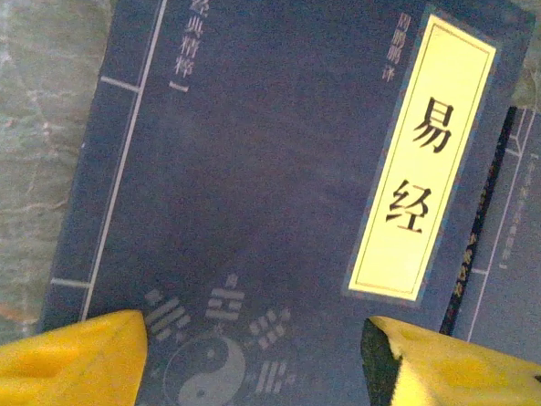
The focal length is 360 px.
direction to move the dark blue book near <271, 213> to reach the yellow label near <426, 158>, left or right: right
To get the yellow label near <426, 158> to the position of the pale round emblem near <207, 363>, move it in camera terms 7 cm left, 6 cm down and 2 cm back.
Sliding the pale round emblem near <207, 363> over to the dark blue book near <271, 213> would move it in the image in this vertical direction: up.
